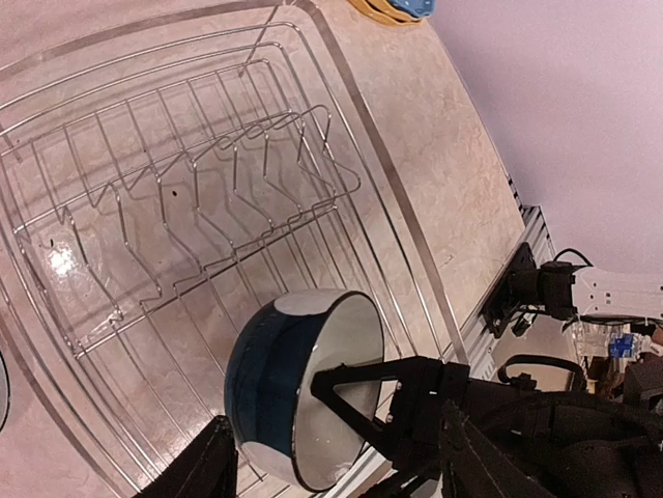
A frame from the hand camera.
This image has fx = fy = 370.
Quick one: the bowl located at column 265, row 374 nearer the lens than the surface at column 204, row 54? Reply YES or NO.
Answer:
YES
